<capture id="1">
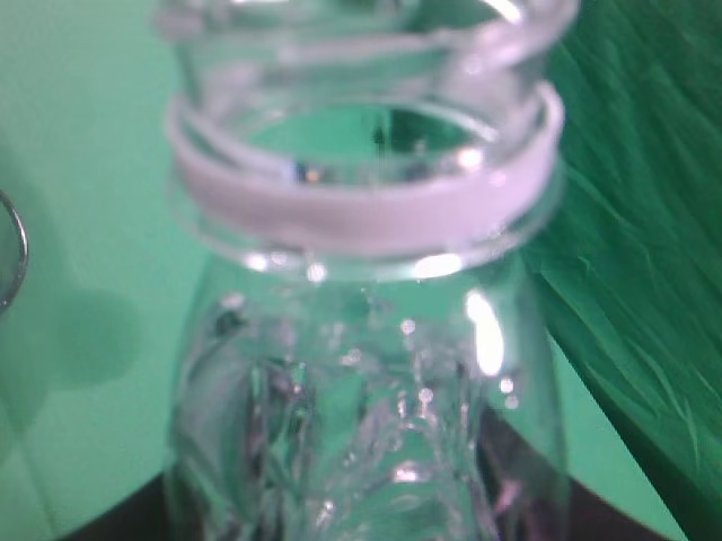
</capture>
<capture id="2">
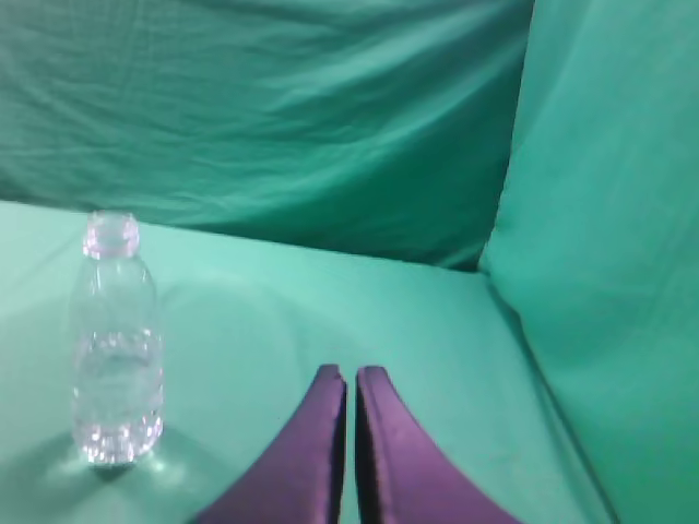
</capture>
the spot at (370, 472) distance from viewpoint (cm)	8.4
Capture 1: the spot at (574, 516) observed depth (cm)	6.9
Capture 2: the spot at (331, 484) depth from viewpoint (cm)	7.5
